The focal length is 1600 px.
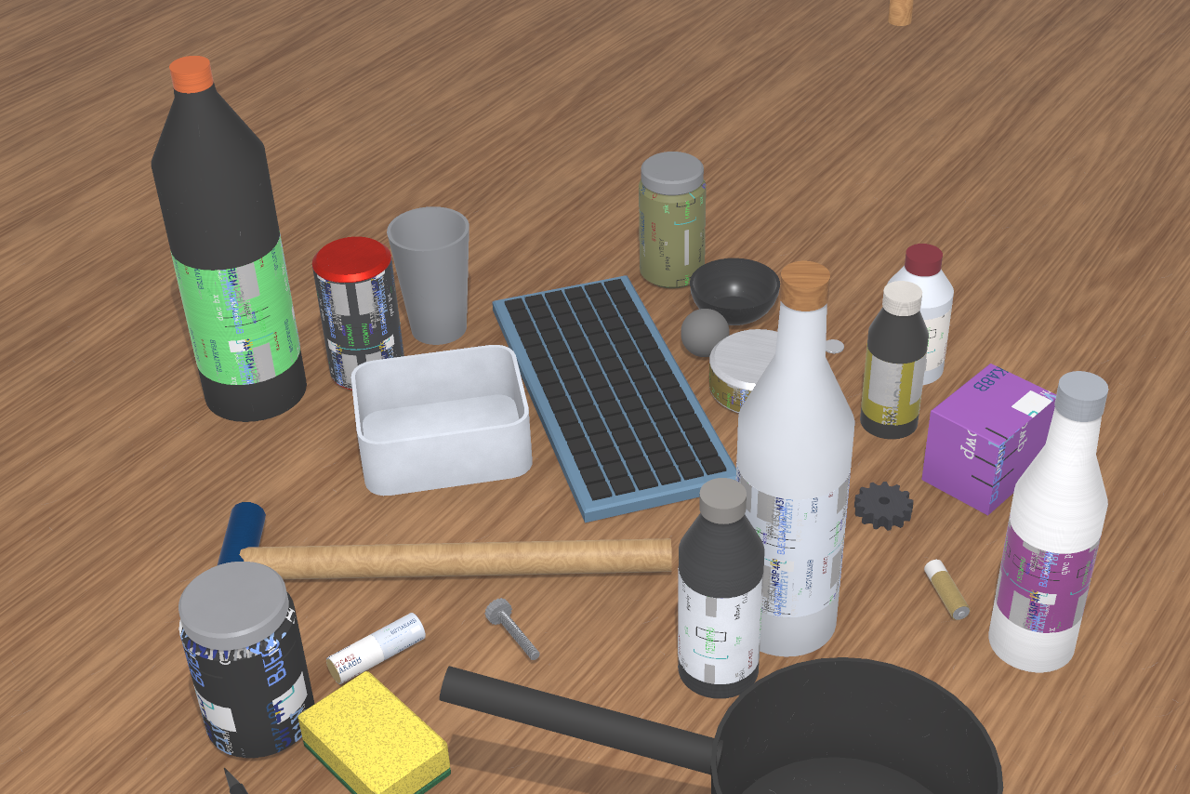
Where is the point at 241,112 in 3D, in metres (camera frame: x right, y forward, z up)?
(-0.396, 1.796, 0.319)

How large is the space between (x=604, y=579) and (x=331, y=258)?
0.363 m

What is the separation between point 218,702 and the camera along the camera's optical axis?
1042 mm

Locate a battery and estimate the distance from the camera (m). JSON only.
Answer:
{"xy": [946, 589], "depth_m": 1.166}

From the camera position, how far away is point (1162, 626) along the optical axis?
1150 millimetres

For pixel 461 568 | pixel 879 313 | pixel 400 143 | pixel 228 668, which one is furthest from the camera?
pixel 400 143

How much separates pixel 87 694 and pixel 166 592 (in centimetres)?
10.5

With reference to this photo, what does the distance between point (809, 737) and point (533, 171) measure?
2.635 ft

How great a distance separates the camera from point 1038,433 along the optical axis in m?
1.249

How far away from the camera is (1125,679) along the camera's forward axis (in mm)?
1113

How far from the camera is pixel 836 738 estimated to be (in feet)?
3.449

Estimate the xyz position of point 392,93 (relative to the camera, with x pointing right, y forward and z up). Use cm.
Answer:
(-22.9, 182.0, 34.5)

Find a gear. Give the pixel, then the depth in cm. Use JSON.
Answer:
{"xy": [883, 506], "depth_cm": 124.2}

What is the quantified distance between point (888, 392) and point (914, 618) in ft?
0.685

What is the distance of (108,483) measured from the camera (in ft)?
4.286

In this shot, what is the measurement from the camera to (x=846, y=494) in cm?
107.1

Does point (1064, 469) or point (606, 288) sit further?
point (606, 288)

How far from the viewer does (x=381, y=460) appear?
1.261m

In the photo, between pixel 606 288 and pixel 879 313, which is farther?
pixel 606 288
